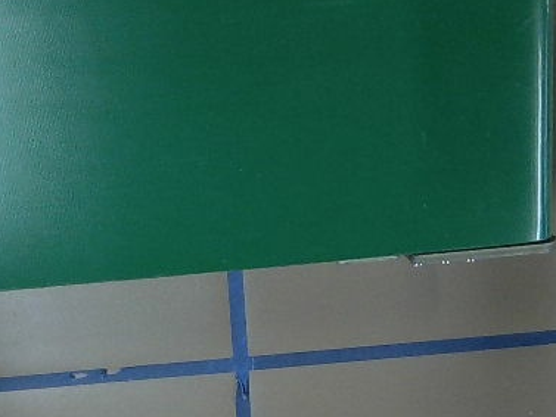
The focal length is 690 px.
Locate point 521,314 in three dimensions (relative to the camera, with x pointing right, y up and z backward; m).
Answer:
(0.161, -0.070, -0.459)

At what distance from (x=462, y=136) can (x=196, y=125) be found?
0.451ft

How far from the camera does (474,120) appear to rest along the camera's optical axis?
14.10 inches

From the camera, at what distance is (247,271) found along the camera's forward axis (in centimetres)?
43.7

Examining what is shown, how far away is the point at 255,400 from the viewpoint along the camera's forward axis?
458mm

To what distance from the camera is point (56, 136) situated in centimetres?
34.4

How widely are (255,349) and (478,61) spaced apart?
0.743 feet

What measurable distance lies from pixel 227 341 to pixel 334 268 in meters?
0.084

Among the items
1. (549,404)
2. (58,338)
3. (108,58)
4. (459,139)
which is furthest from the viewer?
(549,404)

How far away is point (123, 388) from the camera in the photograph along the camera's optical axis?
44.9cm

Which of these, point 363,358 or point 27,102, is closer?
point 27,102

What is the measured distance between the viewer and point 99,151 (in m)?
0.347

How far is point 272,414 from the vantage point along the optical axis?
461mm

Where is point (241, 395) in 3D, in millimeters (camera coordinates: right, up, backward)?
(-25, -125, -456)

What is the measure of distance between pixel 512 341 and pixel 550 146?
15.6 centimetres

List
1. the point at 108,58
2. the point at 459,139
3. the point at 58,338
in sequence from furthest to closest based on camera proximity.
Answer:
1. the point at 58,338
2. the point at 459,139
3. the point at 108,58

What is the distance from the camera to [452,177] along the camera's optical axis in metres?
0.363

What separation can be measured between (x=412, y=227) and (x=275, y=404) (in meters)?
0.169

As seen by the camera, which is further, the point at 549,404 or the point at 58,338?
the point at 549,404

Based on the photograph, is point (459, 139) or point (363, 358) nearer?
point (459, 139)

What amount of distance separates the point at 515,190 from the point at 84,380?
0.291 metres

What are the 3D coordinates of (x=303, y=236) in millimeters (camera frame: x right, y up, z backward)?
(13, -15, -363)

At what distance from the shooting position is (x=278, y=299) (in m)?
0.443
